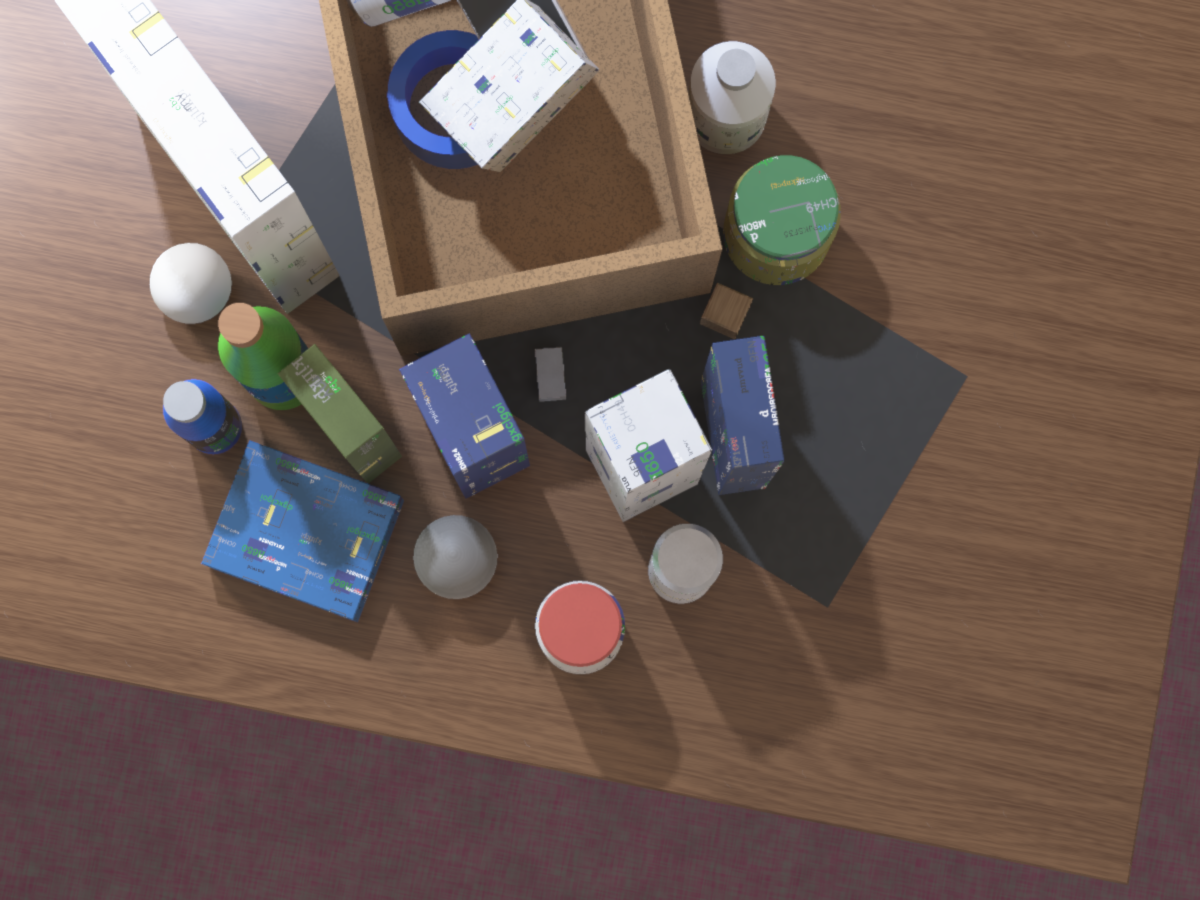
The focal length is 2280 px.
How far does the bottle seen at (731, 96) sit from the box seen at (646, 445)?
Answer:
0.32 m
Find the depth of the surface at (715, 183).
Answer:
1.90 m
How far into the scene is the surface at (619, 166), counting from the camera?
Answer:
1.89 m
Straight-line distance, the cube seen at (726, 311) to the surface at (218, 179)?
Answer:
0.45 m
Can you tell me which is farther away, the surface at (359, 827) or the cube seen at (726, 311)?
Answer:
the surface at (359, 827)
